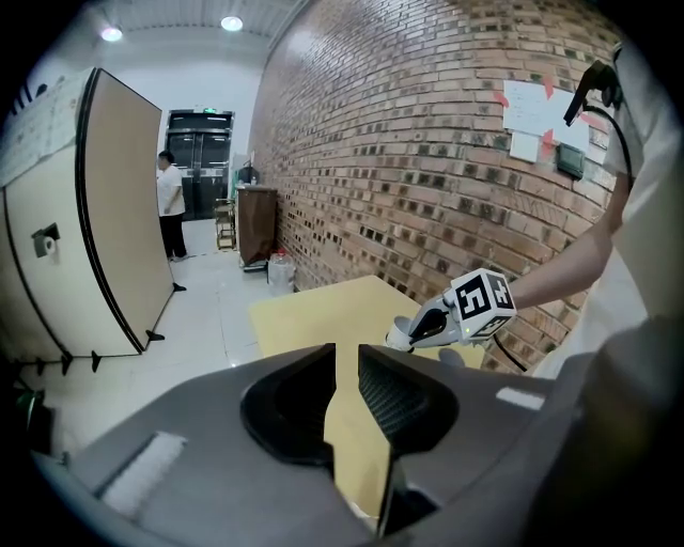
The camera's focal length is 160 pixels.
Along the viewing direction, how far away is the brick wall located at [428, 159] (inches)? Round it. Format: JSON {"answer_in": 21}
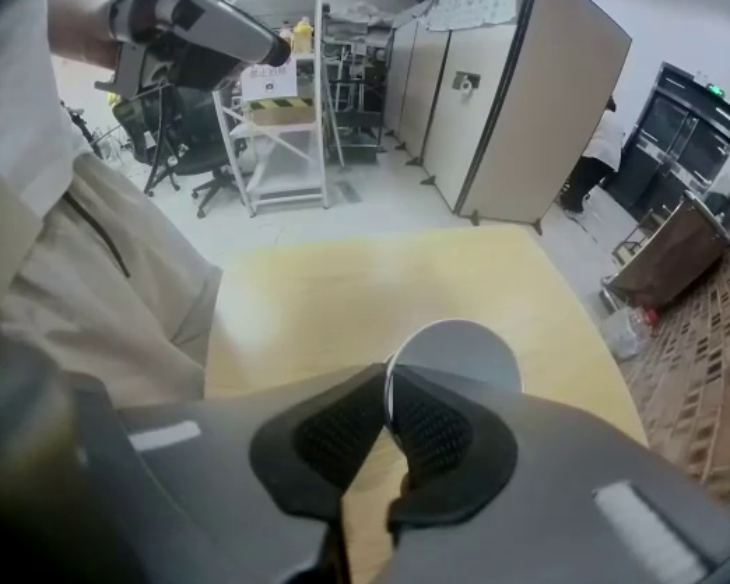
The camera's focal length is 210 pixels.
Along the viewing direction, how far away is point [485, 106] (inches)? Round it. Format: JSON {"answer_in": 34}
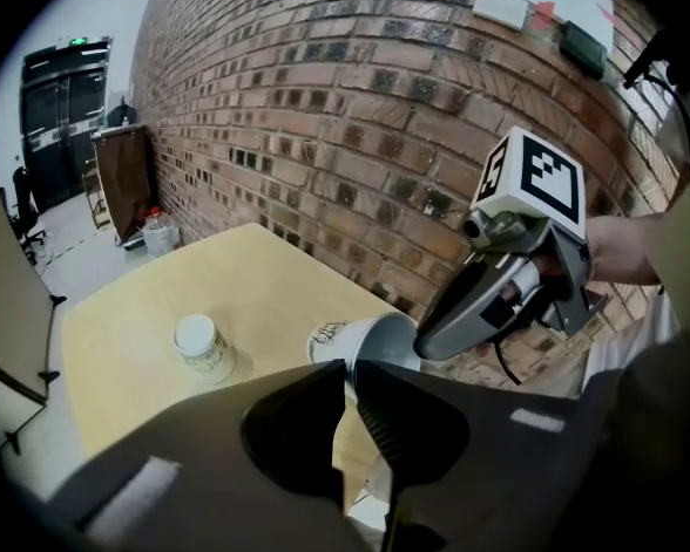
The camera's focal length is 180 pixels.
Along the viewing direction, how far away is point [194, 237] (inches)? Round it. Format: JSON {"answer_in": 37}
